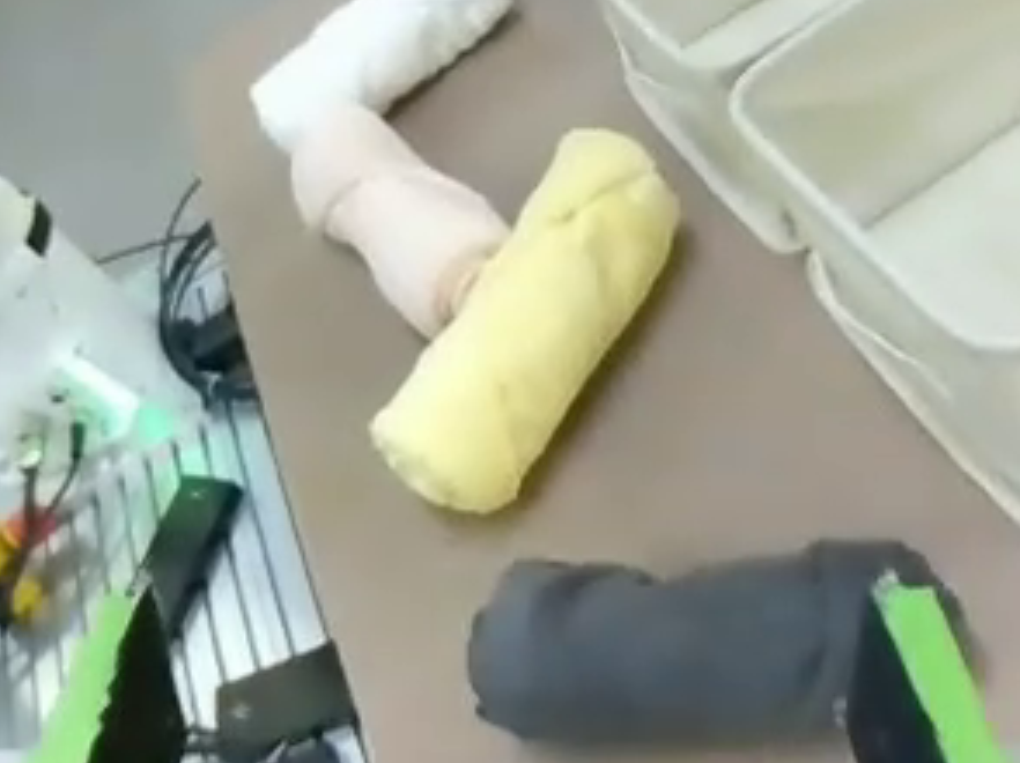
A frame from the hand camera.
1. How far away does the dark grey towel sit from the point where this was shot? Round it.
Roughly 48cm
2. How far away does the yellow roll sit from the point where this was shot? Round it.
Roughly 65cm
3. Report the longest visible dimension of the yellow roll. Round it.
Roughly 22cm
4. What's the 3D distance the yellow roll at x=560, y=293 to the dark grey towel at x=737, y=650? Round it.
Roughly 23cm
5. Is the yellow roll small enough across to fit a 15cm opening?
Yes
